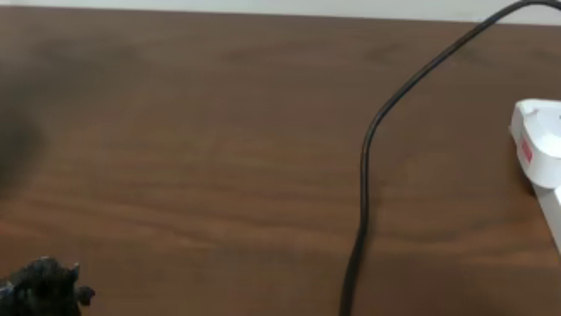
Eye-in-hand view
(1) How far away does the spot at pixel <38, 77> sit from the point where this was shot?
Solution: About 50.6 centimetres
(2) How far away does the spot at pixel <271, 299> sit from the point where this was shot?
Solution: About 29.9 centimetres
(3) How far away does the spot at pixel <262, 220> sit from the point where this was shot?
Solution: About 34.7 centimetres
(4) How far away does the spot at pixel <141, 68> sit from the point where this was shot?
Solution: About 50.9 centimetres
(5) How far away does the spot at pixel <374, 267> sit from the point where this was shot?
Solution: About 31.1 centimetres
